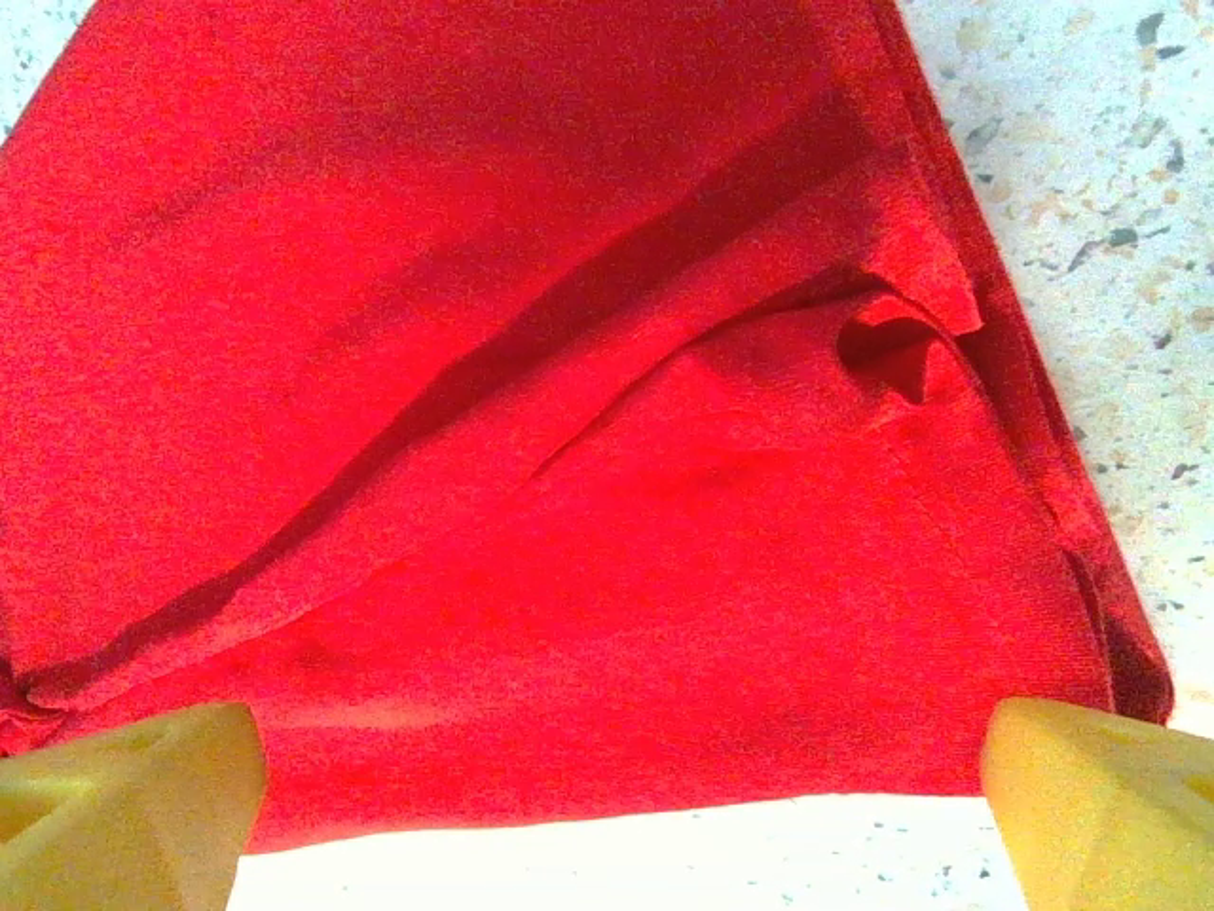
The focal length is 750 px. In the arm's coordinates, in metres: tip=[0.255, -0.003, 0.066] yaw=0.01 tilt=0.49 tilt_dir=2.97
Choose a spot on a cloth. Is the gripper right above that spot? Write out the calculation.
Cloth: at (524, 397)
Where the gripper would land: (755, 553)
Error right in the image ≈ -0.046 m
Error up in the image ≈ 0.025 m
Image right, in the arm's axes = (cos(yaw), sin(yaw)) = (cos(0.01), sin(0.01)) = (1.000, 0.010)
Image up, in the arm's axes = (-sin(yaw), cos(yaw)) = (-0.010, 1.000)
Move = error right · image right + error up · image up = -0.046 · (1.000, 0.010) + 0.025 · (-0.010, 1.000) = (-0.046, 0.025) m
New position = tip + move = (0.255, -0.003) + (-0.046, 0.025) = (0.209, 0.022) m
Distance to move = √((-0.046)² + 0.025²) = 0.052 m
Lined up (within 0.02 m)? 0.052 ≥ 0.02, so no
